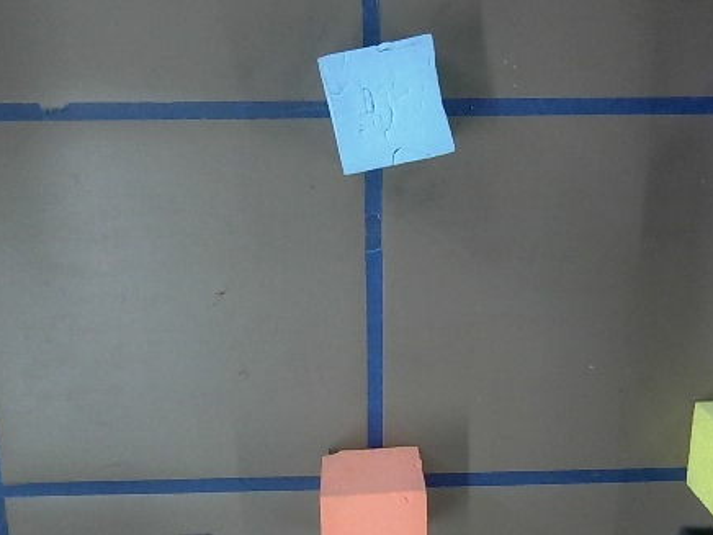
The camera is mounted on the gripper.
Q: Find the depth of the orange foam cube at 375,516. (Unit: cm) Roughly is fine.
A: Its depth is about 43 centimeters.
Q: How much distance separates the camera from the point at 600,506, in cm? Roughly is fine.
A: I'd estimate 50 centimeters.
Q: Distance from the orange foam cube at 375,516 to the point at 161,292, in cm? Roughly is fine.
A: I'd say 19 centimeters.
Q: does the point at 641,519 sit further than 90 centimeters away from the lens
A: no
